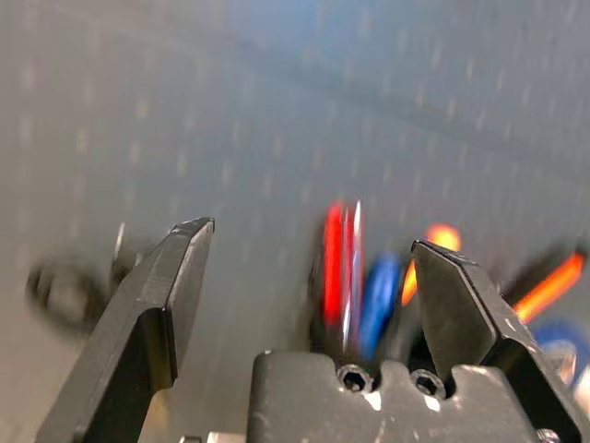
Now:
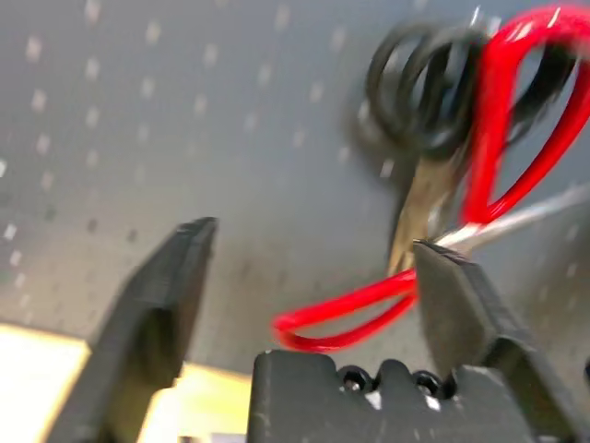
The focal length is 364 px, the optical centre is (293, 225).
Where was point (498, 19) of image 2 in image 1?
hidden
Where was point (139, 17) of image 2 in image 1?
out of view
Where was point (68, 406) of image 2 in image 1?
on the gripper
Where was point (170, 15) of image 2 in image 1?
out of view
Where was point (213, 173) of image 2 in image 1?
out of view
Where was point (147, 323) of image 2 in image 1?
on the gripper
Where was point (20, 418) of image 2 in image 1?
out of view
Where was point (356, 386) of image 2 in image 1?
on the gripper
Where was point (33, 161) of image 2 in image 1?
out of view
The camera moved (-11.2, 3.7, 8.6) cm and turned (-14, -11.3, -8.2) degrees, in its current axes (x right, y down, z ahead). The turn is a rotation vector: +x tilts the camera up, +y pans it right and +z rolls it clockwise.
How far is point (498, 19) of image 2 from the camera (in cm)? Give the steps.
In image 1: hidden, so can't triangulate
Depth ≈ 13.9 cm
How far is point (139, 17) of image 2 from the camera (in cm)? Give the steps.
In image 1: out of view, so can't triangulate
Depth ≈ 14.3 cm
